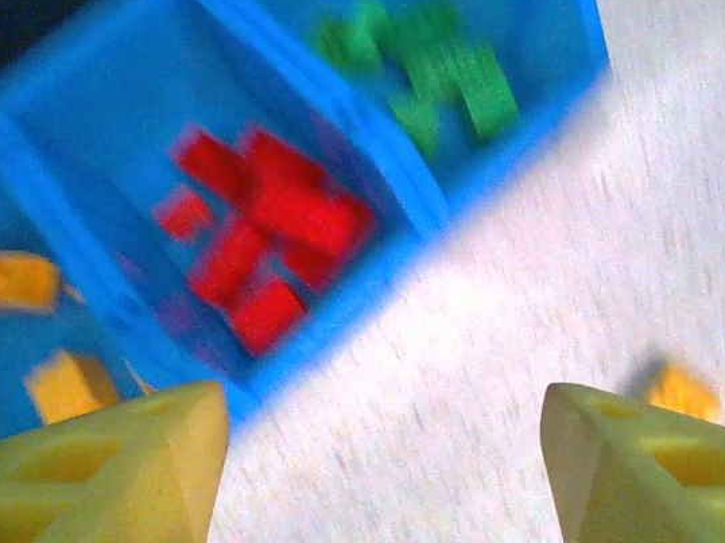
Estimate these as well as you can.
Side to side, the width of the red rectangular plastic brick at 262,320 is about 4 cm.
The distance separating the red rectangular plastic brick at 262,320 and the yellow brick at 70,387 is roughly 13 cm.
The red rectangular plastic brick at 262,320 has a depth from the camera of 32 cm.
